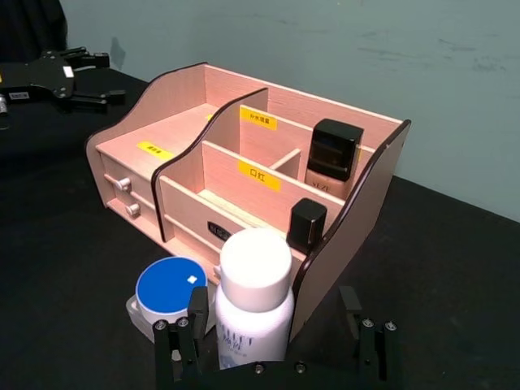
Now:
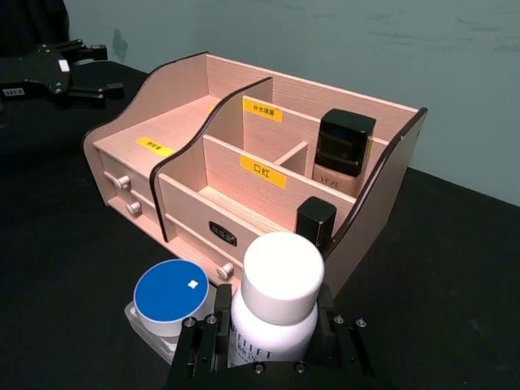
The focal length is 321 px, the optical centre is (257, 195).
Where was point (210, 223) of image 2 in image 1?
[209, 223]
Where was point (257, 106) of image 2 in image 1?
[253, 114]
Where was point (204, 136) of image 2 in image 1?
[203, 142]
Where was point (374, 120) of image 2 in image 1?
[362, 130]
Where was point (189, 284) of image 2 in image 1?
[188, 279]
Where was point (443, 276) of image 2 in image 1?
[425, 276]
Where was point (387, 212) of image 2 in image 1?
[374, 216]
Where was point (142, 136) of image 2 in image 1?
[143, 140]
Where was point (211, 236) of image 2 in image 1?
[209, 236]
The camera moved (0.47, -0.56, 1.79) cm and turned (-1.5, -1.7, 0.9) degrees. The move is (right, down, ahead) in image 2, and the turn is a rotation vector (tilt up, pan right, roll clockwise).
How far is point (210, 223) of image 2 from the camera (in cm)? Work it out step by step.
Same point in image 1: (209, 223)
Lens distortion: small
Corrected for the turn = (209, 223) rotated by (1.5, 1.7, -0.9) degrees = (219, 215)
Shift in x = 219 − 210 = 9 px, too small to triangulate
Depth by eye ≈ 25.9 cm
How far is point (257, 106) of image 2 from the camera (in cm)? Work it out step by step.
Same point in image 1: (253, 114)
Lens distortion: small
Corrected for the turn = (253, 114) rotated by (1.5, 1.7, -0.9) degrees = (261, 105)
Shift in x = 261 − 257 = 4 px, too small to triangulate
Depth by eye ≈ 32.0 cm
